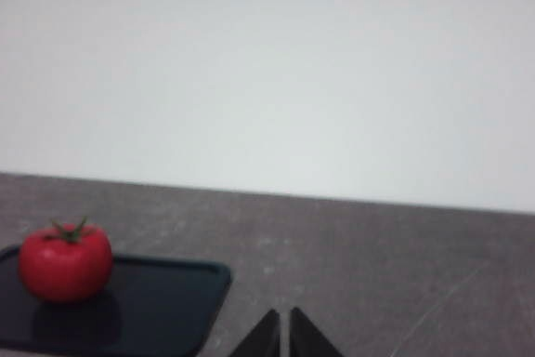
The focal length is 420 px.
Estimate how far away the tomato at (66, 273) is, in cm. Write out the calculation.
True size ≈ 7.3 cm
Endpoints: (60, 225), (70, 302)
Size in the image = √((70 - 60)² + (302 - 225)²) = 78 px
Distance = focal length · true size / size in the image = 420 · 7.3 / 78 = 39.3 cm
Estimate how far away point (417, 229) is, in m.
0.626
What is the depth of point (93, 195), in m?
0.684
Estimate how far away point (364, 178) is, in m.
0.721
